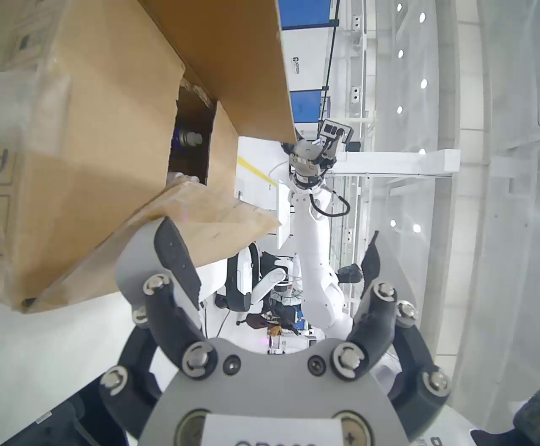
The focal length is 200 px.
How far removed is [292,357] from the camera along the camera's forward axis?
0.201ft

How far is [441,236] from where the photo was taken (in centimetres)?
512.7

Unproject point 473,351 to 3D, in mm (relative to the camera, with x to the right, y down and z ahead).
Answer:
(4625, 2989, 4208)

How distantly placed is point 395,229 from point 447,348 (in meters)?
3.558

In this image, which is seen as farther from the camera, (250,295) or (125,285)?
(250,295)

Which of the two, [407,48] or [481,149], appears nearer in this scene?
[481,149]

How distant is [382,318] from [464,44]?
22.953ft

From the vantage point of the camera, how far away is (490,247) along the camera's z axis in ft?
13.549

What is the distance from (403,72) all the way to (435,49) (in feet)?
3.666

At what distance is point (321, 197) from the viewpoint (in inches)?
18.90

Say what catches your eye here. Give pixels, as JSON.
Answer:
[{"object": "box", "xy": [84, 127]}]

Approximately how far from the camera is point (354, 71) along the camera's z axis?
19.122 feet

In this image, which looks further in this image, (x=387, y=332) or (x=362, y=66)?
(x=362, y=66)

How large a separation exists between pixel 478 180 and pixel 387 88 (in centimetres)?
366.1

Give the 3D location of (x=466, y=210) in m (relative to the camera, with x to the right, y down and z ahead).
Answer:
(4.471, -0.285, 4.456)

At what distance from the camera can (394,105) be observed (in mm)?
5887

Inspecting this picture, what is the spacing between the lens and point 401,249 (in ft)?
21.122

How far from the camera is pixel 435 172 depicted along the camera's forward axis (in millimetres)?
4708
